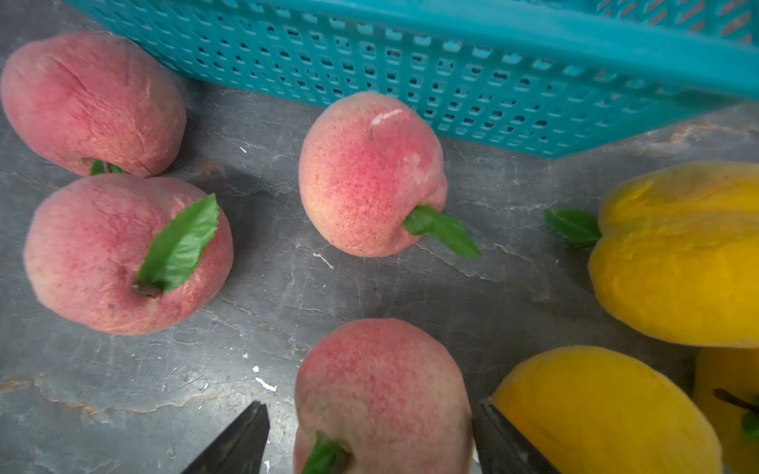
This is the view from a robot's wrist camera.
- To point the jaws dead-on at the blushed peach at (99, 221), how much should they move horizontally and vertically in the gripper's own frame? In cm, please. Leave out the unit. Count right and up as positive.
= -10.5, 4.8
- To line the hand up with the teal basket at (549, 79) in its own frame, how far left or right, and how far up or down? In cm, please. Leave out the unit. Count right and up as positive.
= 6.6, 9.3
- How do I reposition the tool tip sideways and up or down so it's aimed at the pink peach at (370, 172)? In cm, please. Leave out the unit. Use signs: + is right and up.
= -0.2, 6.3
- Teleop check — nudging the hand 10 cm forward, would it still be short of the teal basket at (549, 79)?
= No.
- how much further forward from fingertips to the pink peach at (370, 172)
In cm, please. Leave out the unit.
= 3.9
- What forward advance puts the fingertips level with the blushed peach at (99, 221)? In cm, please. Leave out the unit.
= 2.9
